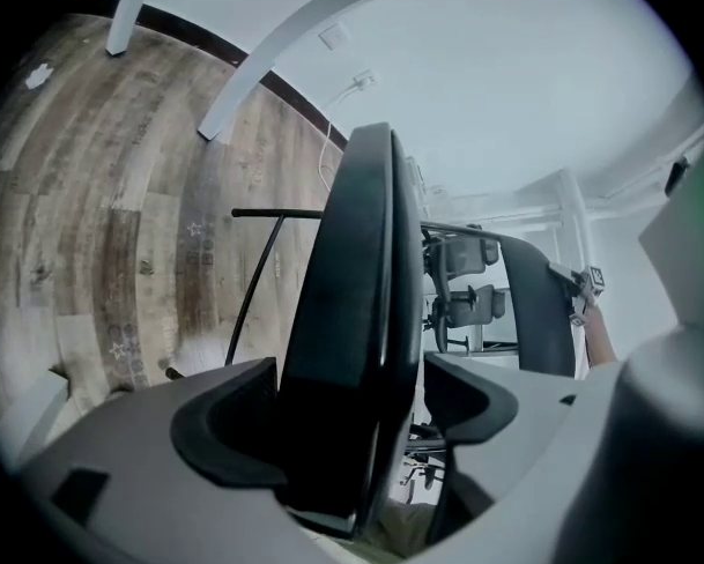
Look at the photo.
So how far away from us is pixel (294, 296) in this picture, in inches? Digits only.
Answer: 24.9
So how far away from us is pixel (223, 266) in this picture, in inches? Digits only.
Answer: 16.6
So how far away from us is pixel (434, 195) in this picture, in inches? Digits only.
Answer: 47.9
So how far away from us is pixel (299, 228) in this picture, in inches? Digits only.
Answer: 27.0
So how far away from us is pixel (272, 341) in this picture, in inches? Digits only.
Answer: 21.0
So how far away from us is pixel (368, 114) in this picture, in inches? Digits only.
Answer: 29.2
